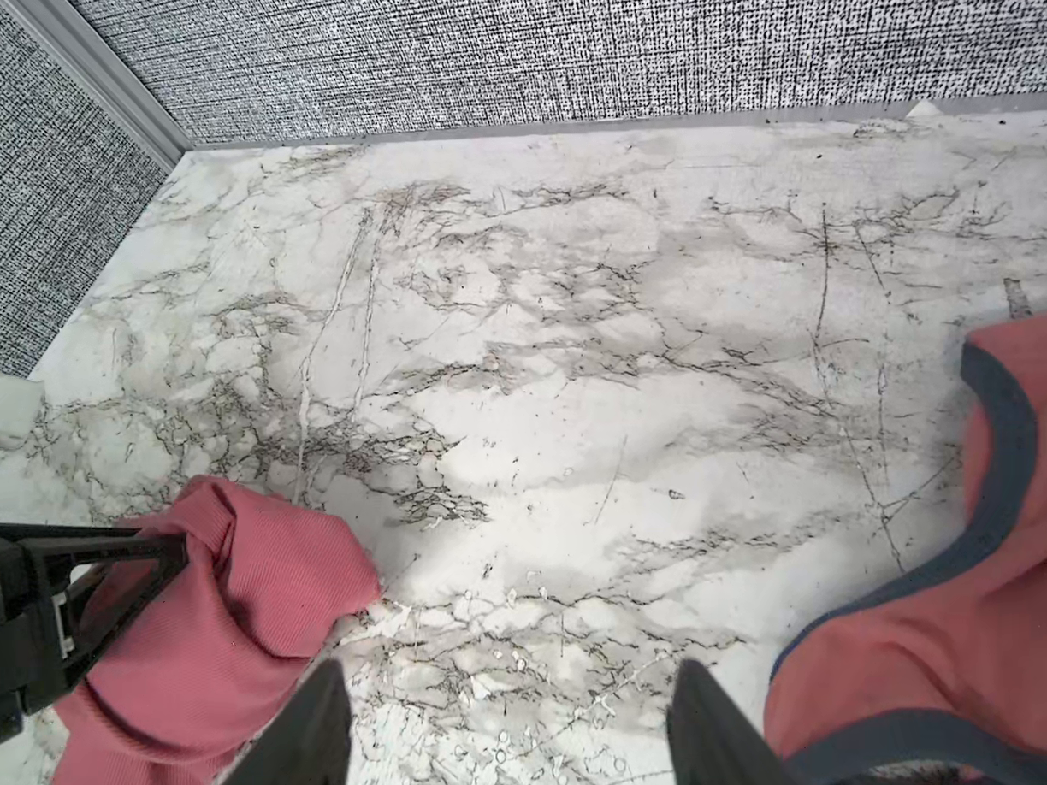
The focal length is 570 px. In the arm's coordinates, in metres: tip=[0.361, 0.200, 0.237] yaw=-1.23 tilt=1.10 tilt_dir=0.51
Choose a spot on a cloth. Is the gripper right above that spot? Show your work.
Cloth: pixel (203, 666)
Spot straight below the gripper: (659, 754)
Error right in the picture ≈ -0.215 m
Error up in the picture ≈ 0.038 m
Picture right, in the arm's axes = (cos(yaw), sin(yaw)) = (cos(-1.23), sin(-1.23)) = (0.334, -0.942)
Picture up, in the arm's axes = (-sin(yaw), cos(yaw)) = (0.942, 0.334)
Move = error right × picture right + error up × picture up = -0.215 × (0.334, -0.942) + 0.038 × (0.942, 0.334) = (-0.036, 0.215) m
New position = tip + move = (0.361, 0.200) + (-0.036, 0.215) = (0.325, 0.415) m
Length of the move = √((-0.036)² + 0.215²) = 0.218 m
Lined up (within 0.02 m)? 0.218 ≥ 0.02, so no
